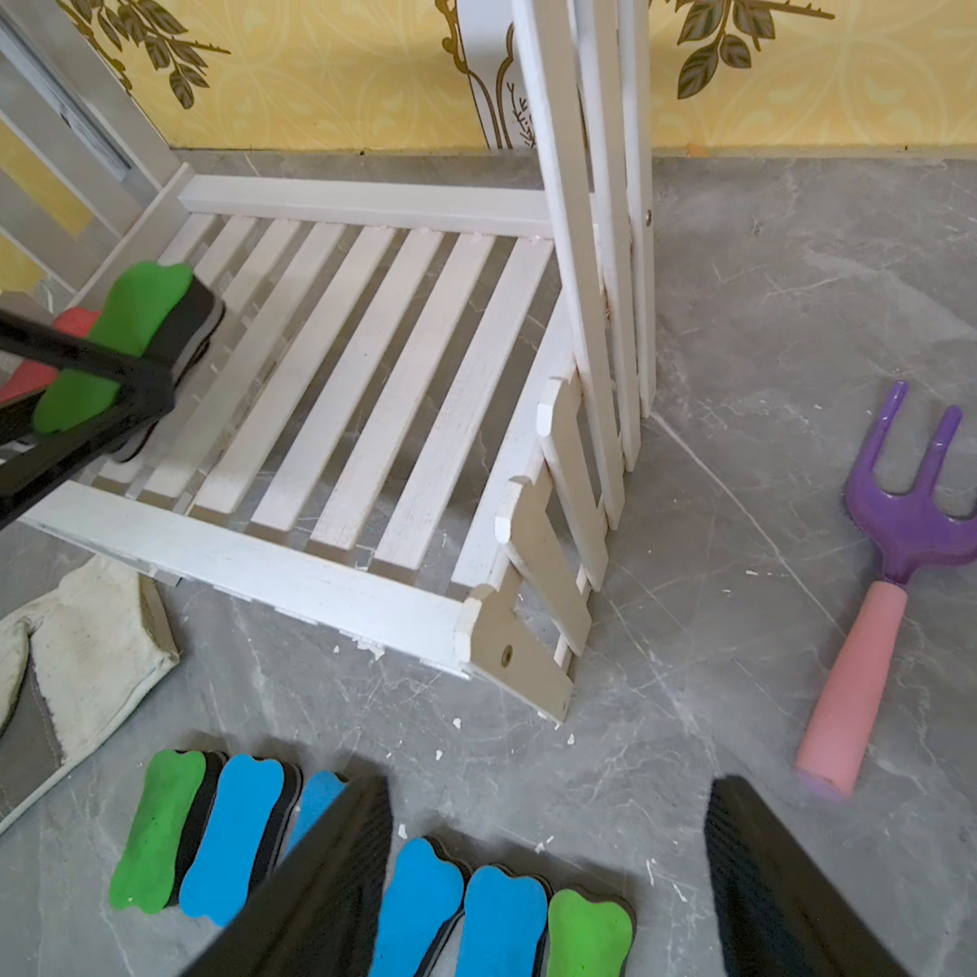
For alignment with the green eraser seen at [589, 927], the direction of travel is right.
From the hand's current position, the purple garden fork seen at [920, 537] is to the right.
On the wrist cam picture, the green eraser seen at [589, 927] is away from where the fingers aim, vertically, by 18 centimetres down.
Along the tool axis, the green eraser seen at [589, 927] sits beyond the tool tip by 7 centimetres.
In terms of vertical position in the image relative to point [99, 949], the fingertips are further up.
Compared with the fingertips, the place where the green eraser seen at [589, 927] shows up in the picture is lower.
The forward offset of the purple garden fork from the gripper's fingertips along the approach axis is 19 centimetres.
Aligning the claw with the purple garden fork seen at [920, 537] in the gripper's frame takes 20 centimetres right and 7 centimetres down.
